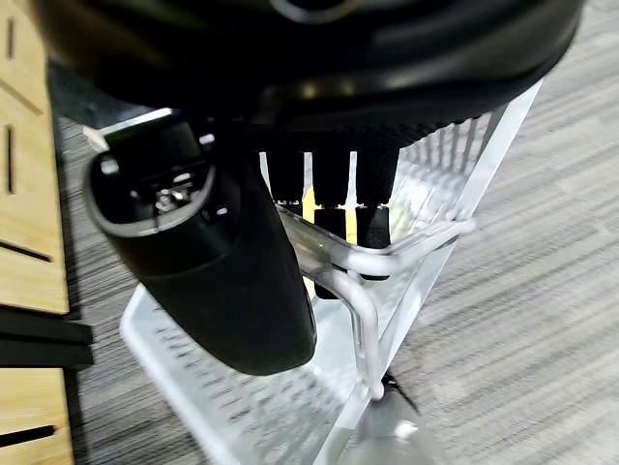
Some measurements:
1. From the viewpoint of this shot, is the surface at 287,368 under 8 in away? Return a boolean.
True
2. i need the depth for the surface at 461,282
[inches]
Depth: 23.7 in.
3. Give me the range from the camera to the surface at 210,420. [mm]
It's about 288 mm away.
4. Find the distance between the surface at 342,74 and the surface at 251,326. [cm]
Just about 6.1 cm.
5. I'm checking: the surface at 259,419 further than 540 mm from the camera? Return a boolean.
False
